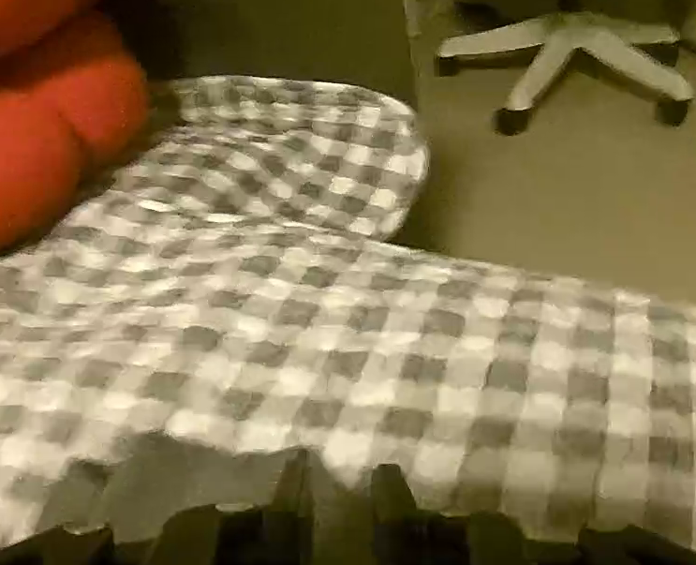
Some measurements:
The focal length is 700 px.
depth reading for point column 368, row 308 = 31.9 centimeters.
depth reading for point column 246, row 330 = 31.5 centimeters.
depth reading for point column 434, row 86 = 142.8 centimeters.
